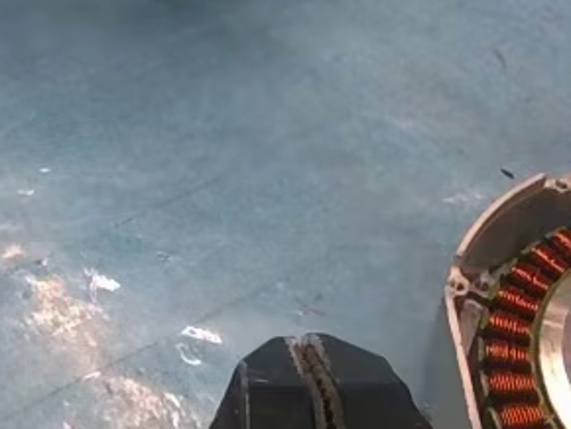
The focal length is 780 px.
Q1. Quick sanity check: the spot at pixel (188,428) more than 200 mm out from the camera? Return a boolean.
A1. false

Q2. Quick sanity check: the spot at pixel (508,319) more than 300 mm out from the camera? Return a boolean.
A2. false

Q3. Quick sanity check: the spot at pixel (544,24) more than 500 mm out from the camera? Return a boolean.
A3. false

Q4. Quick sanity check: the spot at pixel (451,404) more than 200 mm out from the camera? Return a boolean.
A4. false

Q5. Quick sanity check: the spot at pixel (560,189) more than 76 mm out from the camera? Return a boolean.
A5. true

Q6. Quick sanity check: the spot at pixel (83,166) more than 110 mm out from the camera? Return a boolean.
A6. true

Q7. How far is the spot at pixel (99,142) from me, looking through this camera?
A7. Its depth is about 205 mm.

